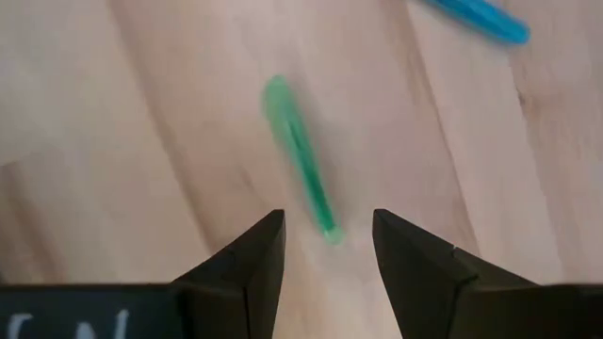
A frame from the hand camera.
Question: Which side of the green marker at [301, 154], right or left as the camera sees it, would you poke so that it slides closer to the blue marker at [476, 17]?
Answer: left

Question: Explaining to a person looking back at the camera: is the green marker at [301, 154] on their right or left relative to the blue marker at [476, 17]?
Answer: right

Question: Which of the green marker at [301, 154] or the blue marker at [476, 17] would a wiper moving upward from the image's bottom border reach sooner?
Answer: the green marker

